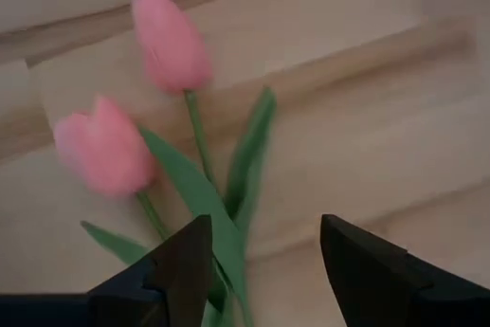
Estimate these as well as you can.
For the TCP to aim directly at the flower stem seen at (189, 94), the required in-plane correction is 37mm left and 40mm up.
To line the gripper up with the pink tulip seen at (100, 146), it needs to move 74mm left.
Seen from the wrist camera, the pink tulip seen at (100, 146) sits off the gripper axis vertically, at 19mm up.
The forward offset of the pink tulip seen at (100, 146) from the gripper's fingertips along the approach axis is 38mm.
